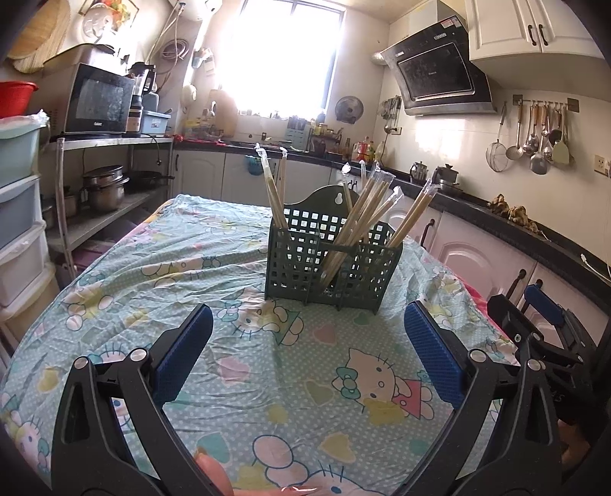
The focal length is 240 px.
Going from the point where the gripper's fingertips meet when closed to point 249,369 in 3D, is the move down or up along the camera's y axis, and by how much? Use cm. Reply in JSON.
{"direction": "down", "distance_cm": 9.0}

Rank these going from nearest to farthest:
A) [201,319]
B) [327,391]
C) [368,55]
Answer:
[201,319] < [327,391] < [368,55]

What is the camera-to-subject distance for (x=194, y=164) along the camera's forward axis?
1534 mm

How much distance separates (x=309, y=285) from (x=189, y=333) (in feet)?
0.797

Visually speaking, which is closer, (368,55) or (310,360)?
(310,360)

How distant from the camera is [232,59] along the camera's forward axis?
1.745 metres

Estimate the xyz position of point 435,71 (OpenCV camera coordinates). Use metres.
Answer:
(0.825, -1.088, 1.016)

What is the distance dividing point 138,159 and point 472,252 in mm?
2062

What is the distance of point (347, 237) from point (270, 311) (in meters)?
0.137

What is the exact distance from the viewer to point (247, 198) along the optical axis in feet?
5.662

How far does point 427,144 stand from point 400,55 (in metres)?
0.711

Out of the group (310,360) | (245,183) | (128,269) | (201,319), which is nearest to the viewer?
(201,319)

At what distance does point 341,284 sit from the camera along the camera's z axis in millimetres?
320

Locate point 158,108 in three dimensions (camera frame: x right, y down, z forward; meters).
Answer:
(-1.224, -1.129, 1.440)

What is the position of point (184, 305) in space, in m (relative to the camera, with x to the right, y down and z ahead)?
(-0.154, 0.079, 0.266)

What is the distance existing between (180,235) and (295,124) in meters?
1.977

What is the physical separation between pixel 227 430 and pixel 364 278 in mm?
252

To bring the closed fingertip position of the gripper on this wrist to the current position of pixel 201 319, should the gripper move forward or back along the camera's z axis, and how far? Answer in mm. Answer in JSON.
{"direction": "back", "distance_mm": 36}

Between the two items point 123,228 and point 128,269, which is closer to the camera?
point 128,269

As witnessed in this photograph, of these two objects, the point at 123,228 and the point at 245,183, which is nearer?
the point at 123,228

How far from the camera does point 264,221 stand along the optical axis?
0.607m

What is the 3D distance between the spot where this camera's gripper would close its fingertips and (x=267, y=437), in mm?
125

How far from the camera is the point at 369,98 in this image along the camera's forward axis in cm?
204.9

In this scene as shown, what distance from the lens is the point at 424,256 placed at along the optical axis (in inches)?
22.65

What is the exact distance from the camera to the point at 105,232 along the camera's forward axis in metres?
0.904

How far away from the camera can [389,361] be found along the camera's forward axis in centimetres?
24.0

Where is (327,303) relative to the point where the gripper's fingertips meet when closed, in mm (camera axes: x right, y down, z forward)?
(33, 53, 204)
